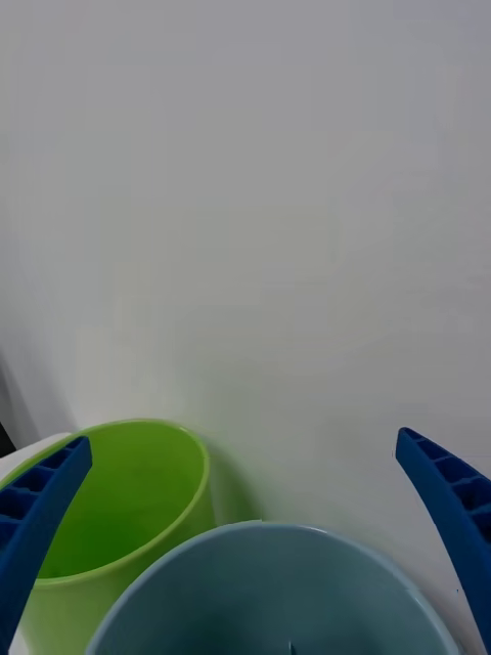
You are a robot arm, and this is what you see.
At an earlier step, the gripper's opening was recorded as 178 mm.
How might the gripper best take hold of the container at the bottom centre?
The gripper should place one finger on either side of its rim or wall and close gently.

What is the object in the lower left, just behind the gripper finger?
A lime green container

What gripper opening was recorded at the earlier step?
178 mm

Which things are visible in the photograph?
A lime green container, a light blue container, a pale wall and two blue gripper fingers are visible.

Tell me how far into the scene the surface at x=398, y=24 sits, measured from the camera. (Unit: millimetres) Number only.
142

